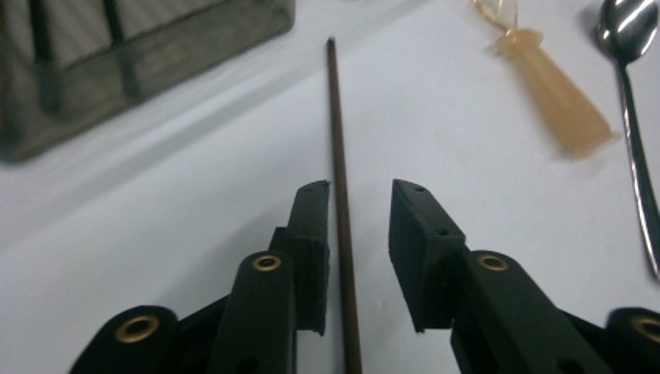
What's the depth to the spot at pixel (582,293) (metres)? Maybe 0.137 metres.
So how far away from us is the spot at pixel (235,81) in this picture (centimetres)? About 16.7 centimetres.
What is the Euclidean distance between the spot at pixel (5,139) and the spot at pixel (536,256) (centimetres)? It comes to 21.4 centimetres.
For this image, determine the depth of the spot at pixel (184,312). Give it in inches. 4.7 inches.
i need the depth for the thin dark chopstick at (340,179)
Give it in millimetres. Roughly 149 millimetres.
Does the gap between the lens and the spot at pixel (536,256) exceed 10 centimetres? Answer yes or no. Yes.
